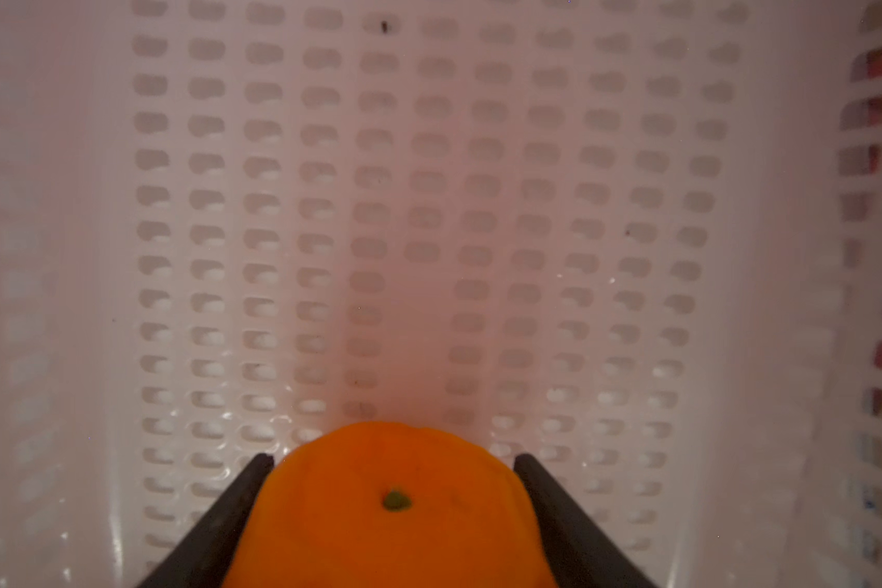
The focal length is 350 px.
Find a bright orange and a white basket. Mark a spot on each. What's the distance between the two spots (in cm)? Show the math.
Bright orange: pixel (322, 537), depth ≈ 6.4 cm
White basket: pixel (509, 206), depth ≈ 10.0 cm
Gap across the image ≈ 7.9 cm
Depth gap = 10.0 - 6.4 = 3.6 cm
Distance = √(gap across the image² + depth gap²) = √(7.9² + 3.6²) = 8.7 cm
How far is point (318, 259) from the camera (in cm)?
10.2
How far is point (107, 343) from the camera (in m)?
0.107
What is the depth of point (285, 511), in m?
0.068
